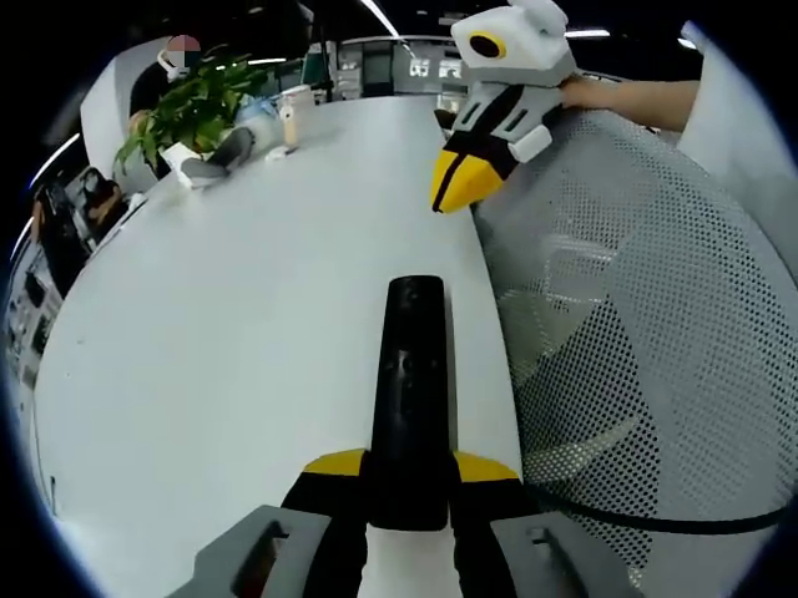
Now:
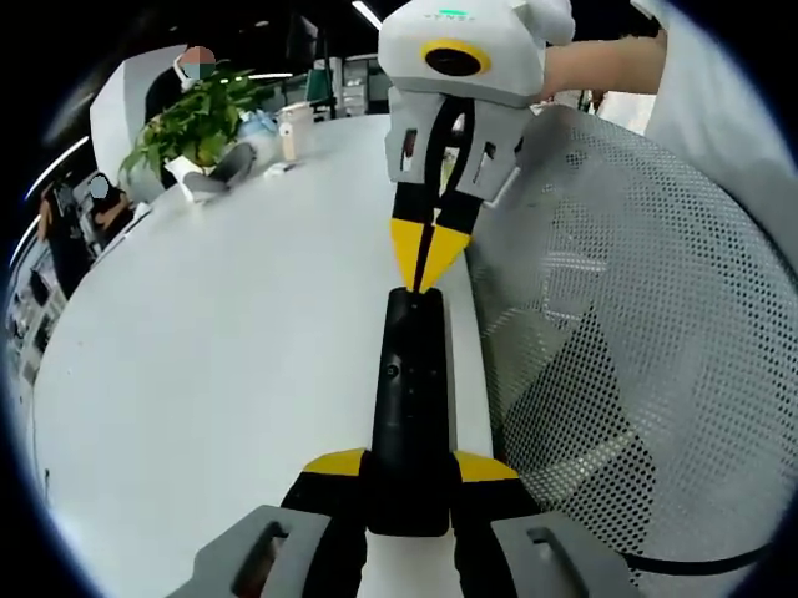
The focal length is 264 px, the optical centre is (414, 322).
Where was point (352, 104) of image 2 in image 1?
[347, 87]
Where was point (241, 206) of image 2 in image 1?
[241, 192]
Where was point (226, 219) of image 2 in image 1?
[227, 205]
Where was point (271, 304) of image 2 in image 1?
[281, 290]
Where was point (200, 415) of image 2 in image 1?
[212, 407]
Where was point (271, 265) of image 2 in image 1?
[278, 250]
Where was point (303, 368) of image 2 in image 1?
[320, 354]
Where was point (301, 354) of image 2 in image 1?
[316, 340]
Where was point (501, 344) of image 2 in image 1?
[514, 328]
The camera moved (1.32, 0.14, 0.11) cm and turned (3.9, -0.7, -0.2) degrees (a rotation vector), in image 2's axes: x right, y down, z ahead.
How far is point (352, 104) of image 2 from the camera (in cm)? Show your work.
In image 1: (347, 87)
Lens distortion: too large to triangulate
Depth ≈ 410.2 cm
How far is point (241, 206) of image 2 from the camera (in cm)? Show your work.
In image 1: (241, 192)
Lens distortion: too large to triangulate
Depth ≈ 33.4 cm
